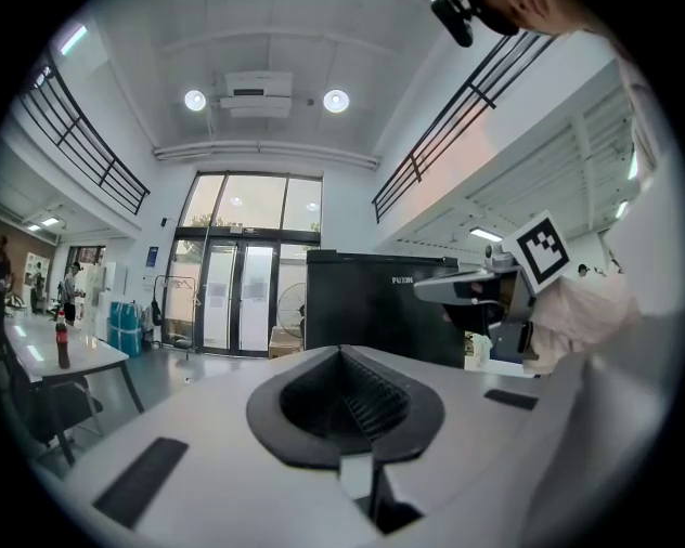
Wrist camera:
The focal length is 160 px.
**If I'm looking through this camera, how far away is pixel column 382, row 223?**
Roughly 3620 millimeters

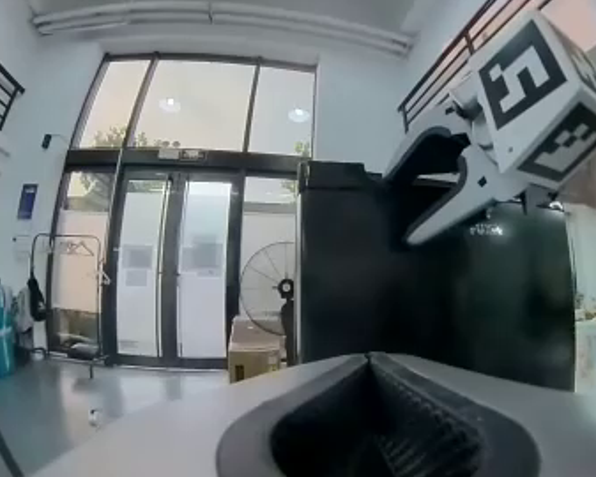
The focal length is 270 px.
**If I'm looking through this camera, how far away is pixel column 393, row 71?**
Roughly 3982 millimeters

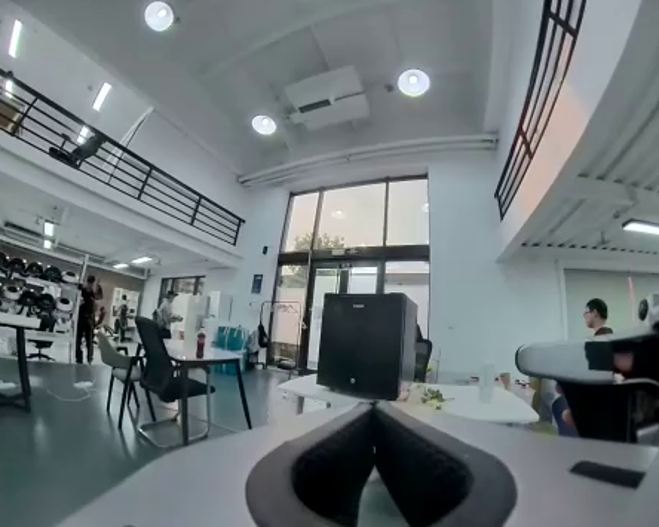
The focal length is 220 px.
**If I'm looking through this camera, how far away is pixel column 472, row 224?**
Roughly 3796 millimeters

